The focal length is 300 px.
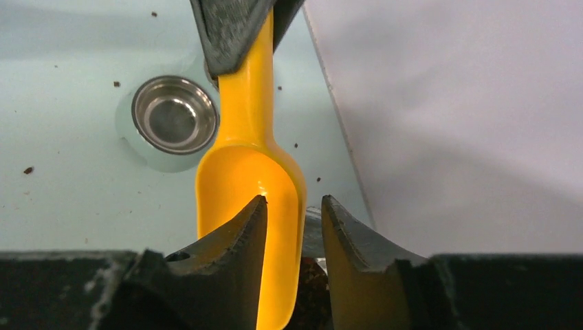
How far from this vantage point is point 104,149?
448 mm

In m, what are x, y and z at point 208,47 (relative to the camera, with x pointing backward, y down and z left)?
(-0.122, -0.049, 0.035)

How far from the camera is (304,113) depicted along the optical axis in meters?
0.70

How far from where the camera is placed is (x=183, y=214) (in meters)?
0.49

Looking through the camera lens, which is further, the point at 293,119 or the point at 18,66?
the point at 293,119

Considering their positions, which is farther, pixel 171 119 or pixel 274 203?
pixel 171 119

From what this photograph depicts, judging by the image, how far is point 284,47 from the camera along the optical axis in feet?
2.35

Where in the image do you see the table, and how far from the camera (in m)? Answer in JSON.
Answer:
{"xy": [69, 193], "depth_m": 0.412}

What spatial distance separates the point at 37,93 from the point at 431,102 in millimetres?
668

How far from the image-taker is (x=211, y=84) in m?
0.52

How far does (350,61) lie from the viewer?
72.4cm

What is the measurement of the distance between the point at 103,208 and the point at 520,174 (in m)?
0.67

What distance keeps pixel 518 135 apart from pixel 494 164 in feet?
0.21

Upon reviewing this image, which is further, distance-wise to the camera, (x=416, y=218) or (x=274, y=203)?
(x=416, y=218)

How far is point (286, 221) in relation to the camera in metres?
0.15

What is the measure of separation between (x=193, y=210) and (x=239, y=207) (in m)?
0.37

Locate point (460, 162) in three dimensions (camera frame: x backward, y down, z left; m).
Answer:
(-0.573, -0.005, -0.324)

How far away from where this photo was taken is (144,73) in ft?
1.68
